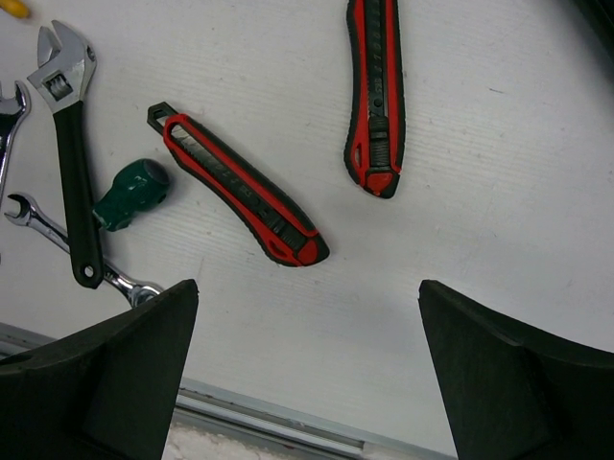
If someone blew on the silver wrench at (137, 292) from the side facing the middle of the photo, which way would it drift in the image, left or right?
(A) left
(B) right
A
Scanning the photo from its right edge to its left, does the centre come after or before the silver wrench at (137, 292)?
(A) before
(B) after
A
